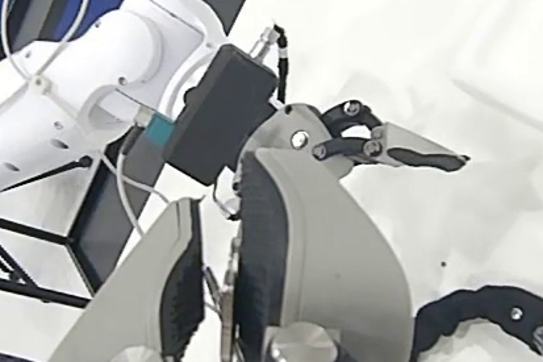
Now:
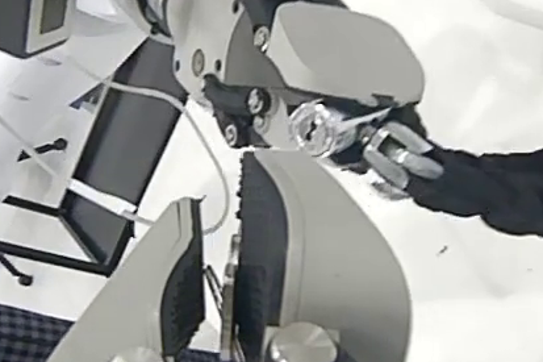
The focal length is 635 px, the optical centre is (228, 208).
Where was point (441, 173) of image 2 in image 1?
moved
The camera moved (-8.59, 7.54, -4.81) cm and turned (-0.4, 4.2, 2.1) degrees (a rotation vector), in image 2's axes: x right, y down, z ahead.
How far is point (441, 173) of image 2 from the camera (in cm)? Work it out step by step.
Match in image 1: it moved, so can't triangulate
Estimated depth ≈ 22.0 cm
